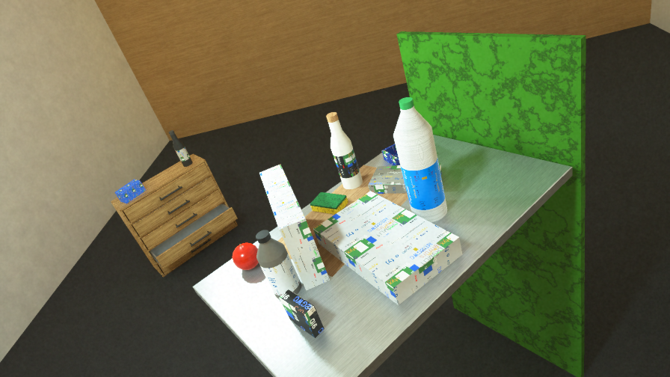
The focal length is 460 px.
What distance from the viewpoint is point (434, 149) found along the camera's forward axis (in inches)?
41.74

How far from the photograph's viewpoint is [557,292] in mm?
1493

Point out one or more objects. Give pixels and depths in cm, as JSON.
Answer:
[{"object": "bottle", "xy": [343, 154], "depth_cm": 130.2}, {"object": "box", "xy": [388, 245], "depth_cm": 103.3}]

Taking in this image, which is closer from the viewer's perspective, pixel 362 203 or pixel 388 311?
pixel 388 311

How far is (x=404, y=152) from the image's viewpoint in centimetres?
104.7

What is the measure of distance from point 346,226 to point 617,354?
1.24 metres

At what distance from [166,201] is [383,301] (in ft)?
6.86

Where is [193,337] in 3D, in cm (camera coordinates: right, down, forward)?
(-71.9, 75.7, 235.9)

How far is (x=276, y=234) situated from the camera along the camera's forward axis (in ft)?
4.21

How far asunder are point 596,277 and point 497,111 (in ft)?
3.70

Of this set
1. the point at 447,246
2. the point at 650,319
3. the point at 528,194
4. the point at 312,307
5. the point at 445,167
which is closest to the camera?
the point at 312,307

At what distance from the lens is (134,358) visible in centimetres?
235.2

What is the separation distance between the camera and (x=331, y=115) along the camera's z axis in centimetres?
126.4

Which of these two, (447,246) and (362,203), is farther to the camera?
(362,203)

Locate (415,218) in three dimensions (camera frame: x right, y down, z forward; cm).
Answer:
(18.8, 7.1, 108.5)

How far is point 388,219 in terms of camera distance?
111.1 centimetres

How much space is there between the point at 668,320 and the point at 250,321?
5.264 feet

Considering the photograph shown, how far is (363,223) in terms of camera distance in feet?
3.69
